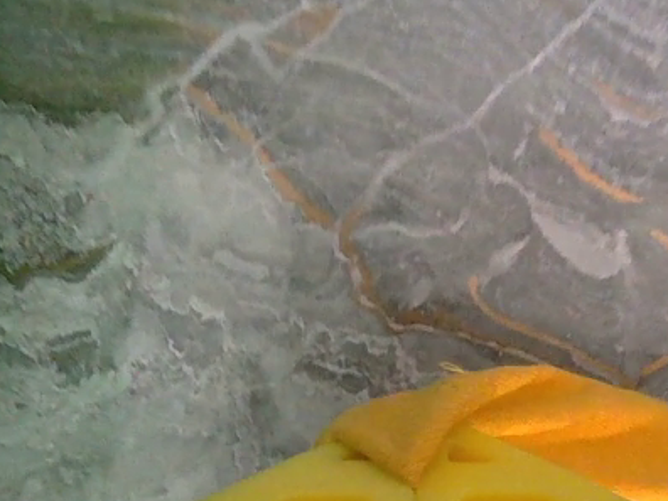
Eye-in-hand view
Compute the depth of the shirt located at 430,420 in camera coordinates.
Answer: It's roughly 88 mm from the lens.
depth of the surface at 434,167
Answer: That's 162 mm.
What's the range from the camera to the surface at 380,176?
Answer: Around 162 mm.
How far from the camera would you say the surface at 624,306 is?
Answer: I'd say 162 mm.
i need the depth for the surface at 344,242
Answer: It's roughly 163 mm from the lens.
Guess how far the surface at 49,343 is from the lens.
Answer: Its depth is about 164 mm.
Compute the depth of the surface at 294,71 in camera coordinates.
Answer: Estimated at 161 mm.
